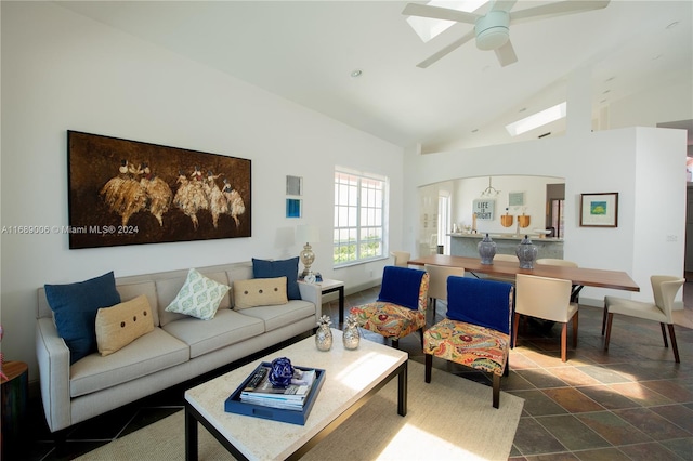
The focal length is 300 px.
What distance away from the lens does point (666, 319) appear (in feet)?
9.73

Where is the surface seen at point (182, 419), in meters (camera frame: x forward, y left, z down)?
(2.06, 1.13, 1.30)

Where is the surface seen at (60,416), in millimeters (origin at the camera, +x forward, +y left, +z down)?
(1688, 1608, 1043)

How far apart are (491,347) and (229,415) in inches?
72.1

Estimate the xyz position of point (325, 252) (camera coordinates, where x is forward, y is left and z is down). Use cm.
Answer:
(479, 34, 35)

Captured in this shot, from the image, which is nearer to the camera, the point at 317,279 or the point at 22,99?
the point at 22,99

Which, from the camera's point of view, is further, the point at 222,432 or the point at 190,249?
the point at 190,249

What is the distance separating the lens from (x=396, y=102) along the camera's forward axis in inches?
190

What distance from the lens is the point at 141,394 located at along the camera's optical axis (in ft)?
6.58

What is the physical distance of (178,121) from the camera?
119 inches

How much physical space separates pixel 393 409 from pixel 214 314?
5.71 ft

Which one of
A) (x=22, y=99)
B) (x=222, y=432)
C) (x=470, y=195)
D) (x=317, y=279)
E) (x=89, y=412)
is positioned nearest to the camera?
(x=222, y=432)

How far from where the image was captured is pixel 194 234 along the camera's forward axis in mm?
3152

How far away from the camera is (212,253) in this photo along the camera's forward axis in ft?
11.0

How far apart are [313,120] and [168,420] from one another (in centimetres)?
392

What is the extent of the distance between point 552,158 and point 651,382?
3784 millimetres

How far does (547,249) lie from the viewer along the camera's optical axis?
17.6 ft

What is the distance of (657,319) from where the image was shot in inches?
118

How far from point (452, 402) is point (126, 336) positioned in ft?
8.00

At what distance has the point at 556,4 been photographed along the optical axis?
2080 millimetres

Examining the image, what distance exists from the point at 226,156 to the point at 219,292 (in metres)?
1.57

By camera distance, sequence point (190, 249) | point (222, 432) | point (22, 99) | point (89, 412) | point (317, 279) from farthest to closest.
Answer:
1. point (317, 279)
2. point (190, 249)
3. point (22, 99)
4. point (89, 412)
5. point (222, 432)

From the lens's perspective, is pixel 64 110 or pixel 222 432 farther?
pixel 64 110
